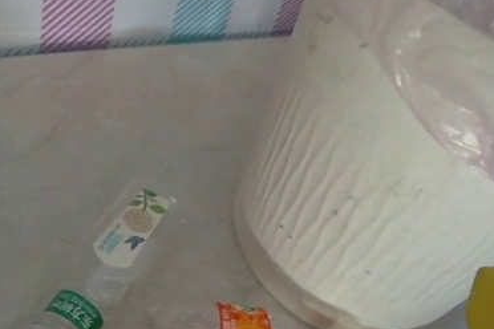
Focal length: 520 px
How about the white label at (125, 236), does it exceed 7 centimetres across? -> Nope.
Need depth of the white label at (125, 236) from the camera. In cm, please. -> 39.2 centimetres.
